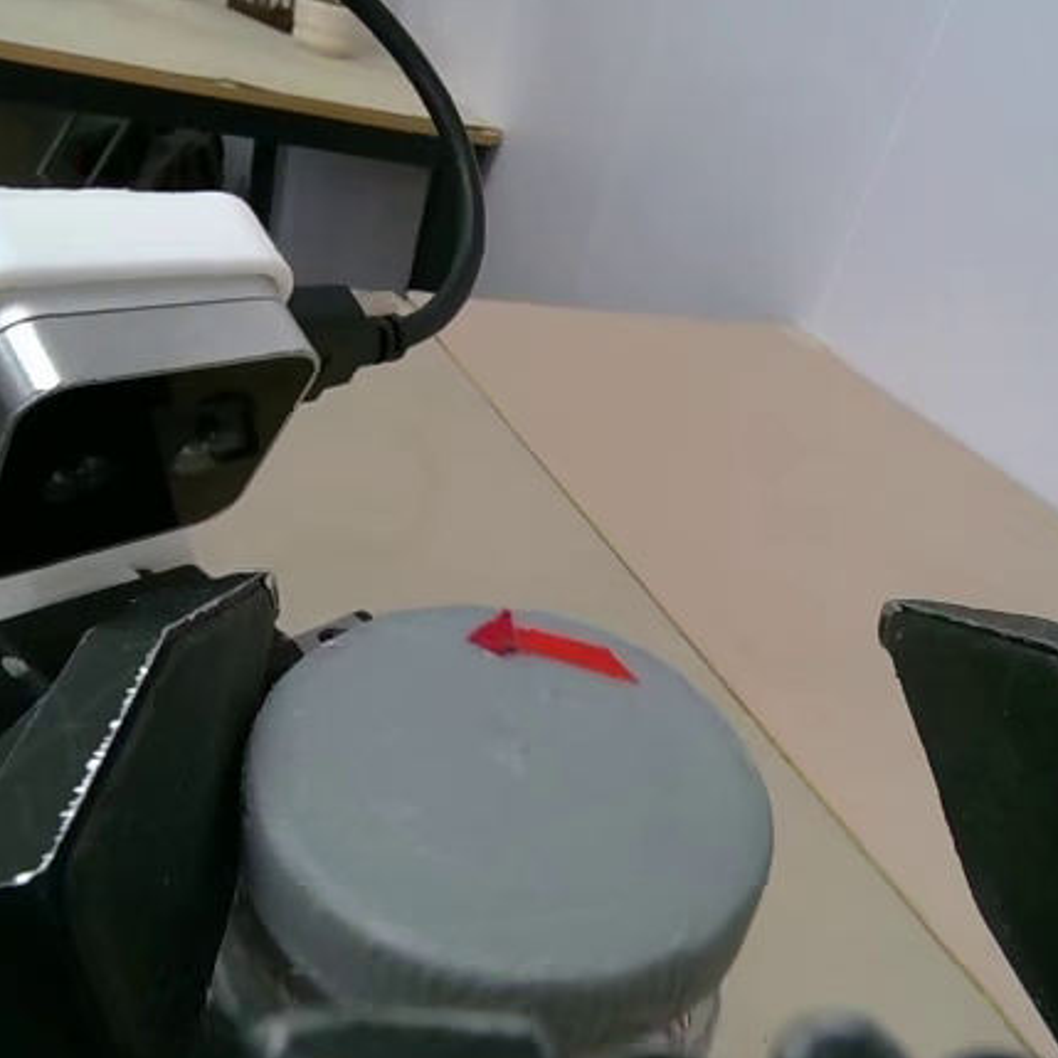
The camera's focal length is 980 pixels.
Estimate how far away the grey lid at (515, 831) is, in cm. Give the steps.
Real span ≈ 4.4 cm
Opposite edges: (244, 789), (770, 872)
Span in pixels = √((770 − 244)² + (872 − 789)²) = 533 px
Depth = focal length × real span ÷ span in pixels = 980 × 4.4 ÷ 533 = 8.1 cm
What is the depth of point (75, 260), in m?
0.11
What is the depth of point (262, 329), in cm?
12.3
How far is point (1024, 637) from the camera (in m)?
0.08
